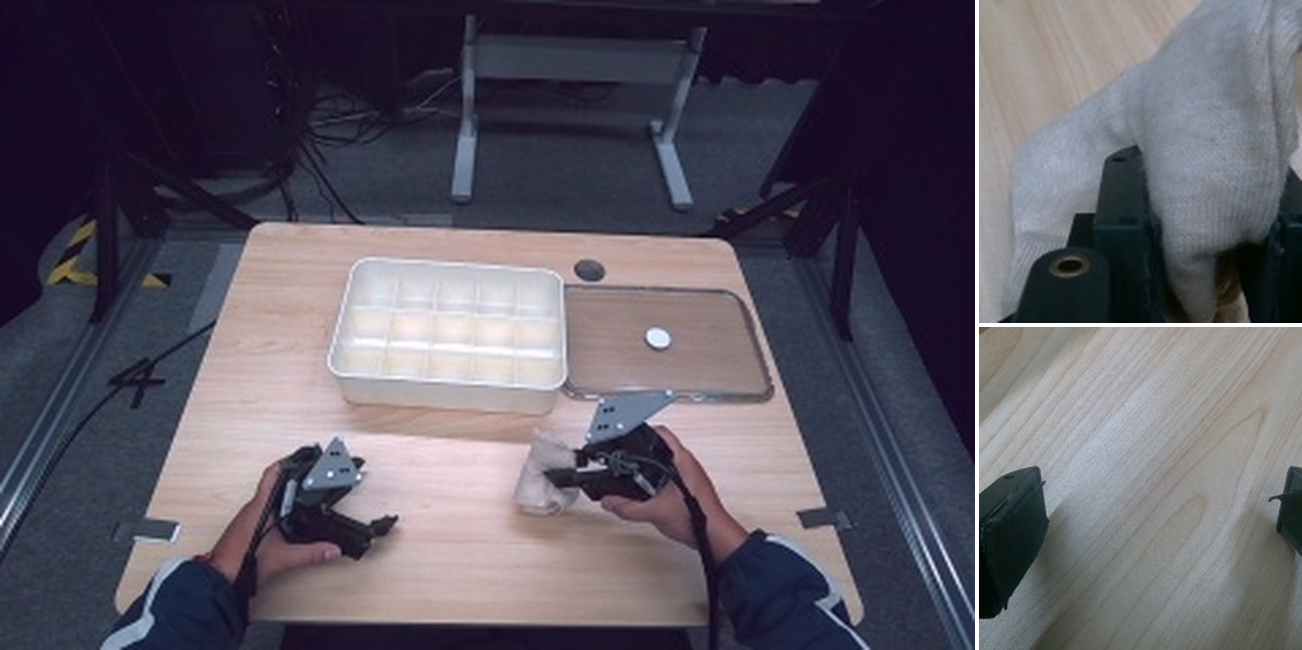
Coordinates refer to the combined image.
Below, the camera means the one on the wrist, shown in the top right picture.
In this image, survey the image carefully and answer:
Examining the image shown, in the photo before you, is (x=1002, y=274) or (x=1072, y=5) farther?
(x=1072, y=5)

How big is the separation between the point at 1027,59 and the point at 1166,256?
14.0 centimetres

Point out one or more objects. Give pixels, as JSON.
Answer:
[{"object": "cream sock", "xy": [1202, 120]}]

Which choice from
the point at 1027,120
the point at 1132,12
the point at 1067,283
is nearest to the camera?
the point at 1067,283

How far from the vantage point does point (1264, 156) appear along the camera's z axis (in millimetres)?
73

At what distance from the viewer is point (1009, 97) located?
19.0cm

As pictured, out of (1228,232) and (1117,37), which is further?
(1117,37)

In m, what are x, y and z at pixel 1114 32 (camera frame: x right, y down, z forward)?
(-0.011, -0.053, 0.201)

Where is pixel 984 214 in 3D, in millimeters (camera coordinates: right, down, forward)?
(-53, 18, 169)

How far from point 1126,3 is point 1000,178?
92mm

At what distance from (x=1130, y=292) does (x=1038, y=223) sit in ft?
0.177

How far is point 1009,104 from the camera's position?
0.189 meters

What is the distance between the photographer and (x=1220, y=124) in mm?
74

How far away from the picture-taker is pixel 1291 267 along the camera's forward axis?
0.240 feet

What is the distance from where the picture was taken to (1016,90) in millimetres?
191

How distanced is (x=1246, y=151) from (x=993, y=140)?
13.0cm

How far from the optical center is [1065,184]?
0.120 m

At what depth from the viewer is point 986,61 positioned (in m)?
0.200
